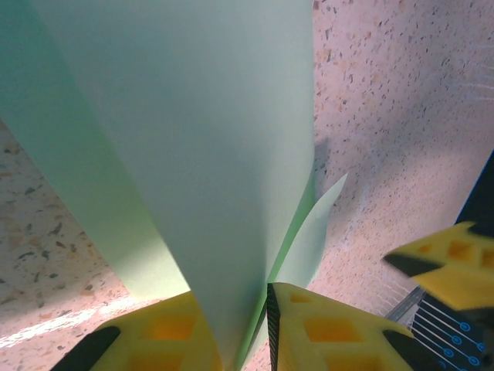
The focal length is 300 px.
**Question:** From the hand camera, give the paper at pixel (201, 154)'s vertical offset from the gripper centerline. Use cm. No need to be exact. Don't use digits.
**Answer:** Up by four centimetres

**Question:** Along the approach axis, how far is the paper at pixel (201, 154) ahead of the jaws, in cm? No need to be exact. Don't use digits.
**Answer:** Two centimetres

